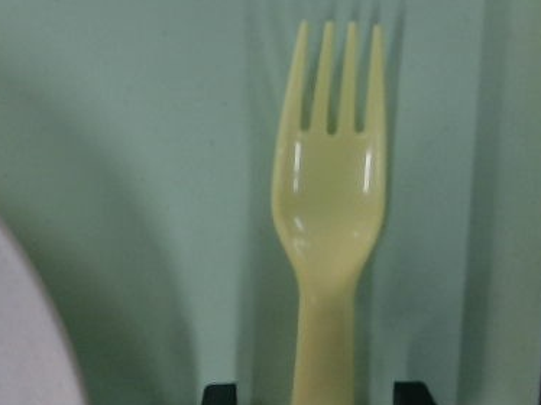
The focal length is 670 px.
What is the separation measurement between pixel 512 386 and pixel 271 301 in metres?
0.061

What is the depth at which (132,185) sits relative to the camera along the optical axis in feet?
0.529

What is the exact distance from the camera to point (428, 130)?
6.21 inches

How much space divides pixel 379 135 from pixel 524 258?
4.5 centimetres

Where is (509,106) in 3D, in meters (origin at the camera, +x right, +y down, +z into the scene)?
(0.056, -0.022, 0.156)

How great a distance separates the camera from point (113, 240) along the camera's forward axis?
163 millimetres

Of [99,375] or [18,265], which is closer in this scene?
[18,265]

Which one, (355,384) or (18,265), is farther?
(355,384)

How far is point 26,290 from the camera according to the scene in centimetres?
13.8

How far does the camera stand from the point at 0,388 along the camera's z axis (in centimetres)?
16.1

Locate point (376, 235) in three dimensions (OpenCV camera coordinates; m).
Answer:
(0.025, 0.008, 0.157)

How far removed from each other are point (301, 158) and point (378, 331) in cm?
4.6

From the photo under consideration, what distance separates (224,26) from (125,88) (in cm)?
2.8

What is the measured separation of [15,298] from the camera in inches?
5.69

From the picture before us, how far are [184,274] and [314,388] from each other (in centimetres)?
4.1

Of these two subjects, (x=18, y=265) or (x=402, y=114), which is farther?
(x=402, y=114)

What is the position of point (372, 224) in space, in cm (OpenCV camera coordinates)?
(2.4, 0.5, 15.7)

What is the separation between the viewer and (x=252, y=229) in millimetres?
162

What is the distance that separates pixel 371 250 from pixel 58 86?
0.275 ft

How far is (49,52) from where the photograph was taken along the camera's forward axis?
0.519 feet

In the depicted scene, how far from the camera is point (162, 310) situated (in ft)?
0.539
